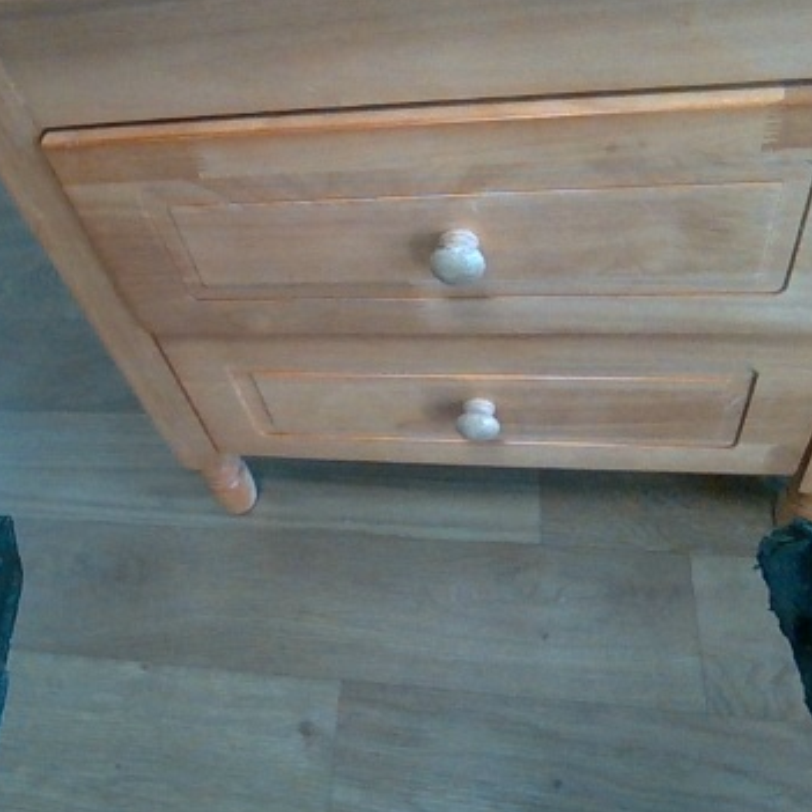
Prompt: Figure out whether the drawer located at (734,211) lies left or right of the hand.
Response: right

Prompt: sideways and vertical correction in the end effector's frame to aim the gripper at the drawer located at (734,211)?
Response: 17.4 centimetres to the right, 8.0 centimetres down

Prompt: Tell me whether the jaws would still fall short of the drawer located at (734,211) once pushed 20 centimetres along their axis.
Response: yes

